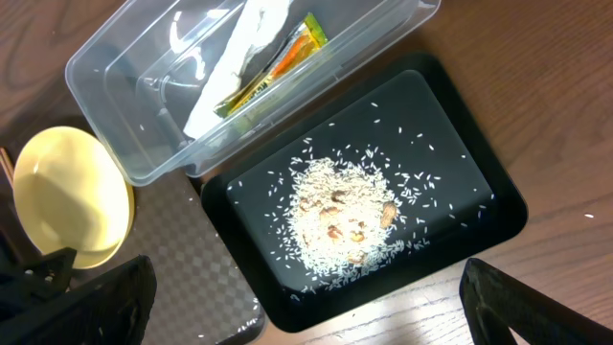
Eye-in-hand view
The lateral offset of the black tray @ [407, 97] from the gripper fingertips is 10.1 centimeters right.
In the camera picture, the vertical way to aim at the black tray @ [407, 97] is up.
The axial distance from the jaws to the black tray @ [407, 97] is 23.7 centimeters.
